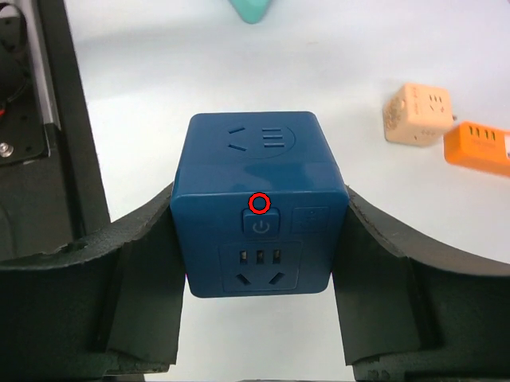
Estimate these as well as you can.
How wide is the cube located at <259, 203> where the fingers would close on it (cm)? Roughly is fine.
6

